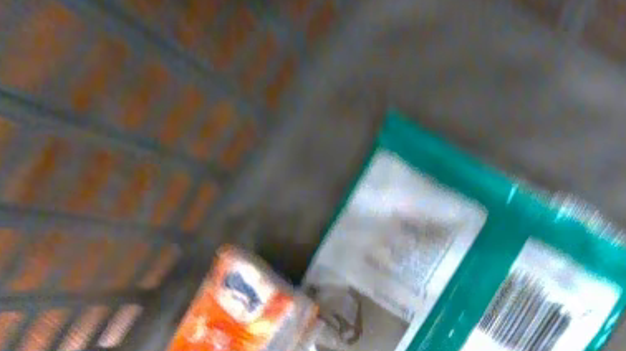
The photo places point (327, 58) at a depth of 0.280 m.
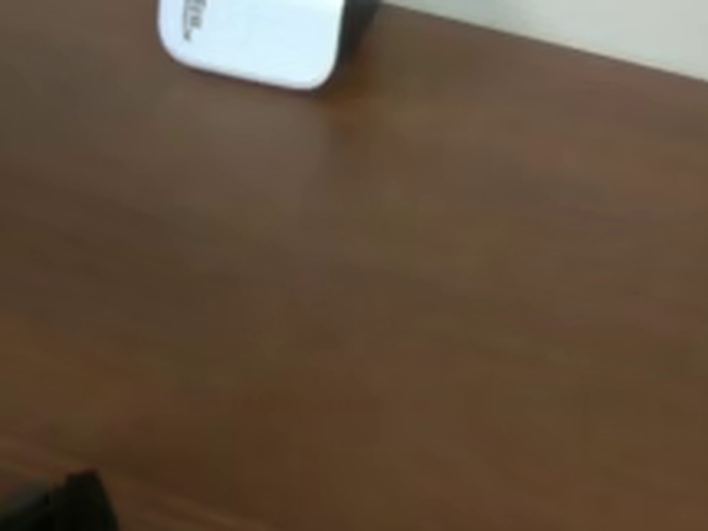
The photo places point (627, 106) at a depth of 0.564 m.
